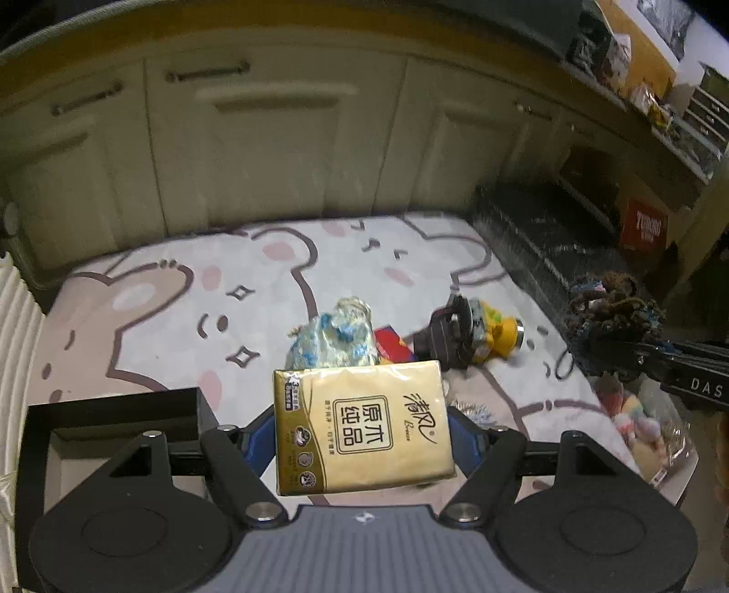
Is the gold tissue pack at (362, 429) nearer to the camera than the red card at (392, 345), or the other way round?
the gold tissue pack

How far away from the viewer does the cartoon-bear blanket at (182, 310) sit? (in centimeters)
about 38.7 centimeters

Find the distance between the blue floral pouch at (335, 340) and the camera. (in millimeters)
about 327 millimeters

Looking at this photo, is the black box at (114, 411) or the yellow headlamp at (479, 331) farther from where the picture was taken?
the yellow headlamp

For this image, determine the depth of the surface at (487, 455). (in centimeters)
about 8.5 centimeters

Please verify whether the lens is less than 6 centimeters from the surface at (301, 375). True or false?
false

